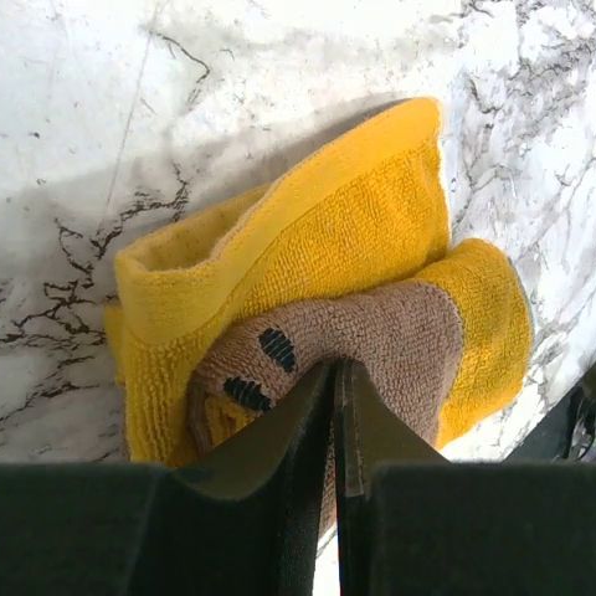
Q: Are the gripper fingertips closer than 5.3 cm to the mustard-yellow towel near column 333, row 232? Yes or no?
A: Yes
